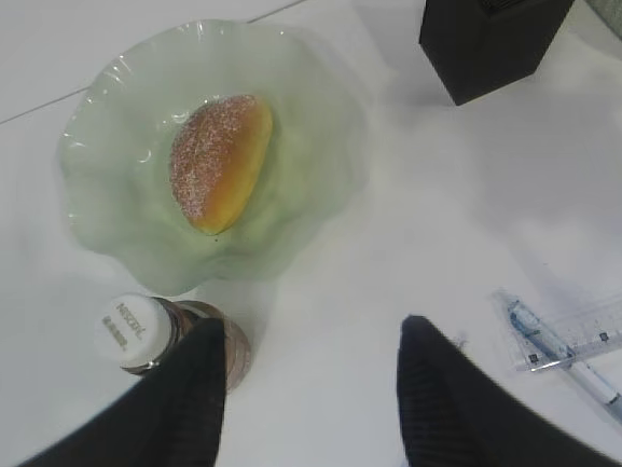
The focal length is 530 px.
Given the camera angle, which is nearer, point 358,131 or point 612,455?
point 612,455

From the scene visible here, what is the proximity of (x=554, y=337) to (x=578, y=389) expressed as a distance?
3.8 cm

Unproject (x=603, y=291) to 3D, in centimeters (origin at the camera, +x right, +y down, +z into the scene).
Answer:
(20.6, 4.1, 38.3)

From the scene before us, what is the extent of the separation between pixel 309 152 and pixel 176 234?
0.404ft

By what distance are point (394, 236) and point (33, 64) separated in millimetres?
357

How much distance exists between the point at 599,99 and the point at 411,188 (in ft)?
0.549

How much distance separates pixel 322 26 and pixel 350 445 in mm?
342

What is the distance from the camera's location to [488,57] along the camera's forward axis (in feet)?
1.242

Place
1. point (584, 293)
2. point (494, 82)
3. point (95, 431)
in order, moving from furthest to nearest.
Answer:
point (494, 82) > point (584, 293) > point (95, 431)

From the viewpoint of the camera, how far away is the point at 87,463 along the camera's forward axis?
6.7 cm

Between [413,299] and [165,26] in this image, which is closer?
[413,299]

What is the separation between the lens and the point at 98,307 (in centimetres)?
40.6

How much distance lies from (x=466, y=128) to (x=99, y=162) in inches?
11.36

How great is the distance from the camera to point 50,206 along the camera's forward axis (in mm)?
433

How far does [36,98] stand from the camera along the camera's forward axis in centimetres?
46.5

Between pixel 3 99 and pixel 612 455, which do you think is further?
pixel 3 99

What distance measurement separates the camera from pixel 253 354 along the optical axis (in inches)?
15.25

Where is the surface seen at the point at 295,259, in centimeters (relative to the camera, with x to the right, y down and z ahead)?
(-1.2, 2.0, 40.6)

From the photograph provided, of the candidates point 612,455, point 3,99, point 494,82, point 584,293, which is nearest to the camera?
point 612,455

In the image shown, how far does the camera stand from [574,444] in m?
0.074

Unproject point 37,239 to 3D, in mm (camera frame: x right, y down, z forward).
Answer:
(-220, 5, 425)

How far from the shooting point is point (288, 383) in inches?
14.94

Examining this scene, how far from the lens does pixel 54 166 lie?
1.455 ft
